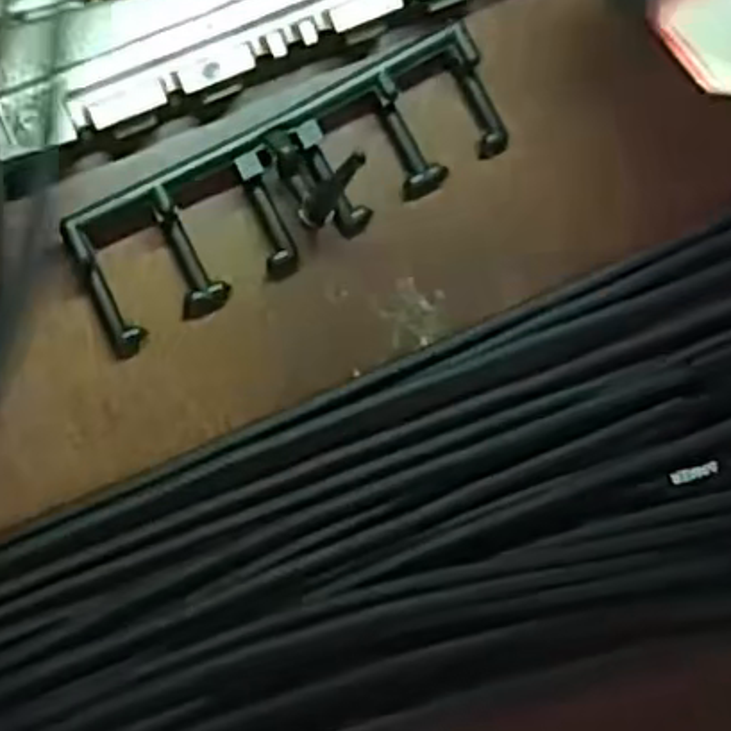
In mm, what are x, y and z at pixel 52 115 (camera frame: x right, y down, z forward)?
(-69, -55, 221)

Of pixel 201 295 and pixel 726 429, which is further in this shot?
pixel 726 429

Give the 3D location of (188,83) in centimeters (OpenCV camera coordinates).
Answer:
(-4.0, -6.4, 22.8)

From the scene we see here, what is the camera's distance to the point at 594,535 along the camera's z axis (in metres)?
0.274

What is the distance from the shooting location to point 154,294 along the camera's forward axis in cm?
24.8

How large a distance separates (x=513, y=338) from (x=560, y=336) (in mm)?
11

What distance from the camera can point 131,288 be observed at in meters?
0.246

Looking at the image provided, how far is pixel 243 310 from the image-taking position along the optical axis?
0.254m

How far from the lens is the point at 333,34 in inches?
9.26

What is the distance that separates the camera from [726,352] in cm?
27.0

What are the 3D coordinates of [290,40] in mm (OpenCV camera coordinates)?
(-17, -74, 232)

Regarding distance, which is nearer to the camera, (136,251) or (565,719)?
(136,251)

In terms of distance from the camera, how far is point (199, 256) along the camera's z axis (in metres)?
0.251

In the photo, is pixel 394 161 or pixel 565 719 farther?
pixel 565 719

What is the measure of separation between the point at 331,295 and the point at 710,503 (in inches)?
4.11

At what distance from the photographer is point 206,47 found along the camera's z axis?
22.9 cm

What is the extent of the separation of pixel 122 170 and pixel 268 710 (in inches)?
5.47

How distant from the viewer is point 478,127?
0.261 m

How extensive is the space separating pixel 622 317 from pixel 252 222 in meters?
0.094

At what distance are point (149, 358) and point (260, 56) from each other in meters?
0.076

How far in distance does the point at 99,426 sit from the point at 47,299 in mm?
33
